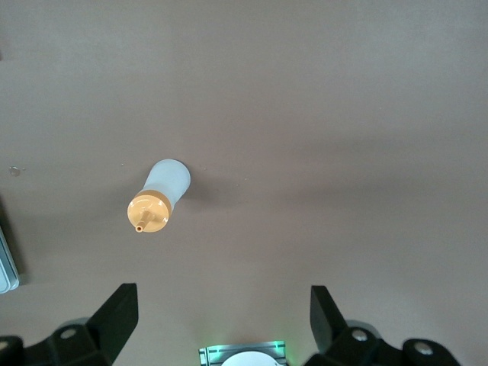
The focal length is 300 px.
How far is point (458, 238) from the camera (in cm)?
59.9
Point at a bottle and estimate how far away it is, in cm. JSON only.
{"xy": [149, 210], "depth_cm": 37.3}
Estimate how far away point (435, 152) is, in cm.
53.6
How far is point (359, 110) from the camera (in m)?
0.51
